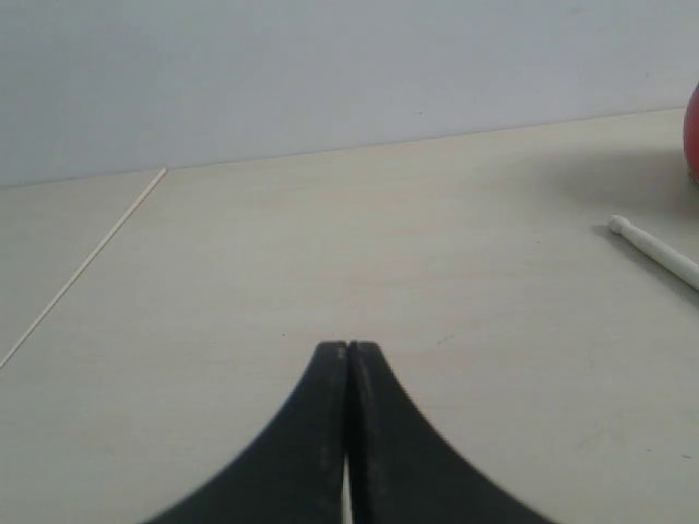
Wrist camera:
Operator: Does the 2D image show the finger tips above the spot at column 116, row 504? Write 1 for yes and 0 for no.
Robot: 1
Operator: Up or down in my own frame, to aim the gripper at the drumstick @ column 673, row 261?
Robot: Down
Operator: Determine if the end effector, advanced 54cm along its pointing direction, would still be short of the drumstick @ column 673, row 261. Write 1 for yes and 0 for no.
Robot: 0
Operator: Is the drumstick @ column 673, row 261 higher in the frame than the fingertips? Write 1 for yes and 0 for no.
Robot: 1
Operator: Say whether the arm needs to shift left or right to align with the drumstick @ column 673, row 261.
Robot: Right!
